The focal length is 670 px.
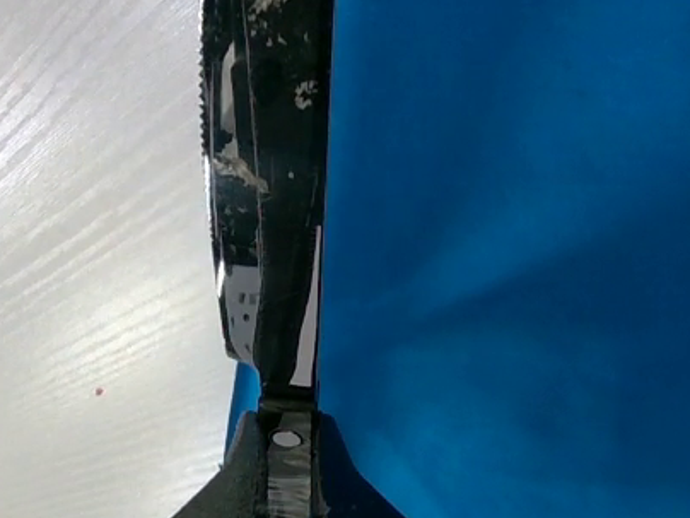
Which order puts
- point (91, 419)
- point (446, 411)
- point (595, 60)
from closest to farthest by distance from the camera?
point (595, 60) < point (446, 411) < point (91, 419)

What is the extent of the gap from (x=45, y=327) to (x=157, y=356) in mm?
42

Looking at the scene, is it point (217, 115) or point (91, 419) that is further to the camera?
point (91, 419)

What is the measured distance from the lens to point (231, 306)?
116 mm

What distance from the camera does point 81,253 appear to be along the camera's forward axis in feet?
0.62

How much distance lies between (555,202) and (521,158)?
0.01 metres

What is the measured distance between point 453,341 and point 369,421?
0.129ft

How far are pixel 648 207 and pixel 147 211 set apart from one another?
0.12 meters

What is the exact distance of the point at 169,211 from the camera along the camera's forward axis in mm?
172

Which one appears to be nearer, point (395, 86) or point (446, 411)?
point (395, 86)

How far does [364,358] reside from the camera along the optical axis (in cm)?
17.7

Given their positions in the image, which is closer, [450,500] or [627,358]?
[627,358]

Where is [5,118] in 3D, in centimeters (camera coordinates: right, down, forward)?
(-8.9, -3.7, 17.2)

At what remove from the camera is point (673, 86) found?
0.12 meters

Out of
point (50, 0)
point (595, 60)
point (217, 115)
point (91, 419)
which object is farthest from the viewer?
point (91, 419)

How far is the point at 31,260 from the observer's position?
0.20 metres

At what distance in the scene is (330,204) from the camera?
155 mm

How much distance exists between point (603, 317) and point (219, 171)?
95 millimetres

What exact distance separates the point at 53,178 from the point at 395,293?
9.7 cm

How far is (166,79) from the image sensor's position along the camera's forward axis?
15.3 cm

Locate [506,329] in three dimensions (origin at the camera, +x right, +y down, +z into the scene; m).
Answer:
(0.038, 0.017, 0.160)

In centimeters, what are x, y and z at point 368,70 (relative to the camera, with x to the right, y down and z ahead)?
(0.4, -3.7, 13.7)

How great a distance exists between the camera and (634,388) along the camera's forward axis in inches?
6.27
